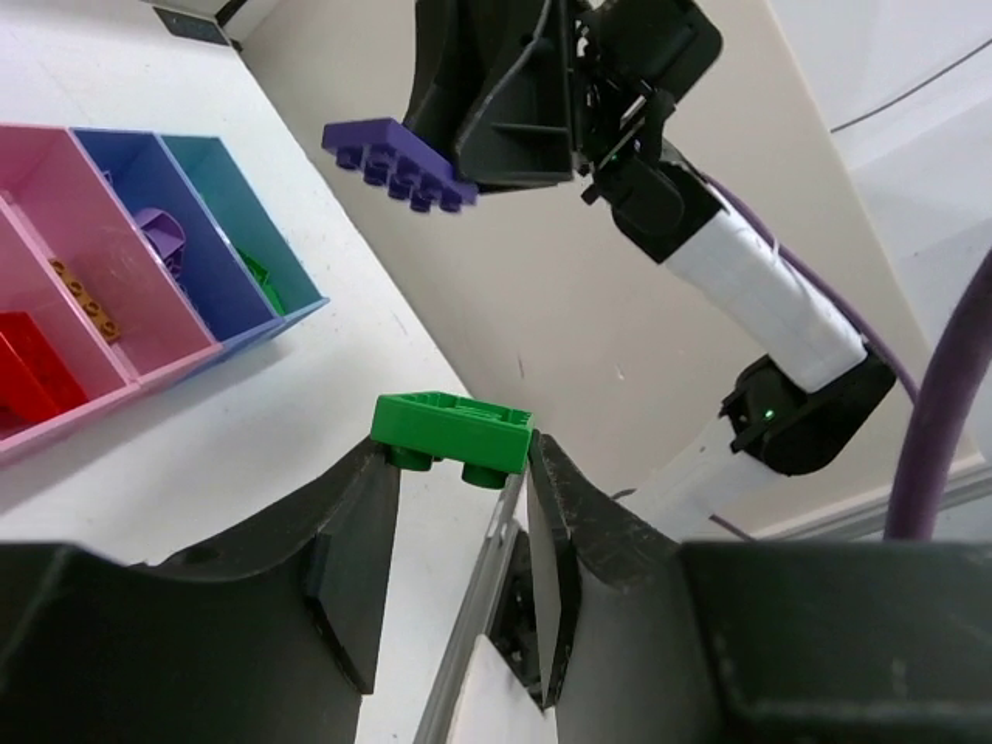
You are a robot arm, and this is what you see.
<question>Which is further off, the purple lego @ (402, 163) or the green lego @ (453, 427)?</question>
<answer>purple lego</answer>
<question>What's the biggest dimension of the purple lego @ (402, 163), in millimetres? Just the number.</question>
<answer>66</answer>
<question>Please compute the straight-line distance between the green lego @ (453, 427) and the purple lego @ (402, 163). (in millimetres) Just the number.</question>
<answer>140</answer>
